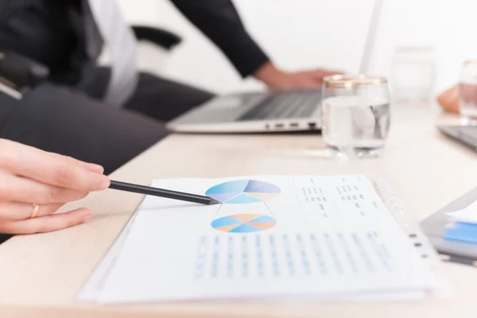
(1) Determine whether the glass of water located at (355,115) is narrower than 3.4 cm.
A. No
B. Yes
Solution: A
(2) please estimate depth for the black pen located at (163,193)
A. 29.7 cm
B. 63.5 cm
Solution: B
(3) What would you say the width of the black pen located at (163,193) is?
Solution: 0.7 cm
